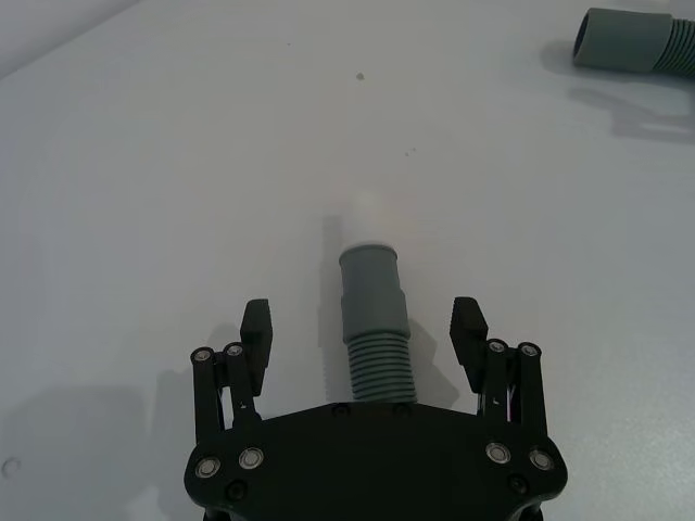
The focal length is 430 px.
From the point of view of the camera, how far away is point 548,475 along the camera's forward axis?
0.312 ft

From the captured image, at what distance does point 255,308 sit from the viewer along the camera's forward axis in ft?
0.534

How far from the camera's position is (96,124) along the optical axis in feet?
0.858

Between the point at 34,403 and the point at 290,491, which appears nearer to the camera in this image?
the point at 290,491

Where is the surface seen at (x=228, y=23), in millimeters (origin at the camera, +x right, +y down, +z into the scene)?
(-83, -169, 299)

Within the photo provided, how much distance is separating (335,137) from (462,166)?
73 millimetres

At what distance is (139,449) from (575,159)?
0.813ft

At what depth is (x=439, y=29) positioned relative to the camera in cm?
27.7

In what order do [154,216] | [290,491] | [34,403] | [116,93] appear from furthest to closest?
[116,93], [154,216], [34,403], [290,491]

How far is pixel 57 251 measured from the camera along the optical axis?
0.220 metres

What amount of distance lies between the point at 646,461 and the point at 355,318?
12.1cm

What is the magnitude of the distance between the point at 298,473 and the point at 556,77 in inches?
10.05

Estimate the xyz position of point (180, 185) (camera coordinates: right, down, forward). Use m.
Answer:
(-0.092, -0.043, 0.235)

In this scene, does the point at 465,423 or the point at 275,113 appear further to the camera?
the point at 275,113

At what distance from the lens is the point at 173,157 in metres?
0.245

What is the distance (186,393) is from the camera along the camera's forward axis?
18.5 cm

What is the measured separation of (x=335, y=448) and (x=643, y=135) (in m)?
0.231

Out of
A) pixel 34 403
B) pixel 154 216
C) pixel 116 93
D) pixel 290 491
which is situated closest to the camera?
pixel 290 491

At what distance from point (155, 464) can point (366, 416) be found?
0.112 m

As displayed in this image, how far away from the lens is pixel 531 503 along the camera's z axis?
0.091 metres

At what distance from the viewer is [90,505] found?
0.166 m

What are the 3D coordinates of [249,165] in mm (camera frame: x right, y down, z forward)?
(-54, -54, 238)

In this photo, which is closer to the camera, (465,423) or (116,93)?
(465,423)
